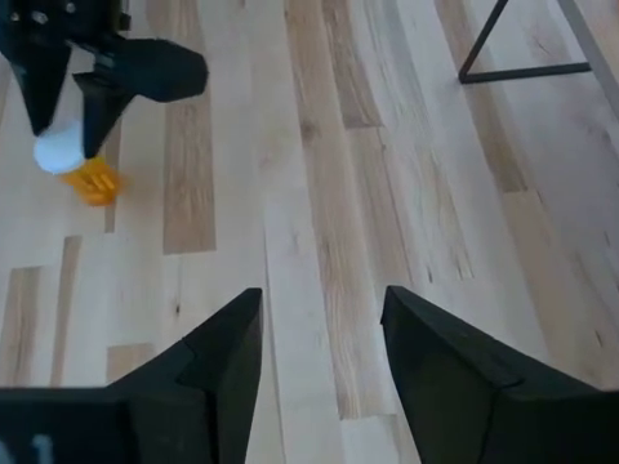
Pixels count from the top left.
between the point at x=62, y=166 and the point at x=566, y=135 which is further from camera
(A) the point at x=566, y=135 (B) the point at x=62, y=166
A
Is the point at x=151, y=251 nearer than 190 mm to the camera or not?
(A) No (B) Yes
A
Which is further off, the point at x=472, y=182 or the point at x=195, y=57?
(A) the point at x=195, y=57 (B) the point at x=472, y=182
B
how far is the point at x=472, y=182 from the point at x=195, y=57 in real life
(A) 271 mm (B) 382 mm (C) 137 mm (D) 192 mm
A
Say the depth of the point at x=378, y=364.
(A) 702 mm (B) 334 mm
B
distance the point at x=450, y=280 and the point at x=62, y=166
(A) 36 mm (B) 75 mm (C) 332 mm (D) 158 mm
C
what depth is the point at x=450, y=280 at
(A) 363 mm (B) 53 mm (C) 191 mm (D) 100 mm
A
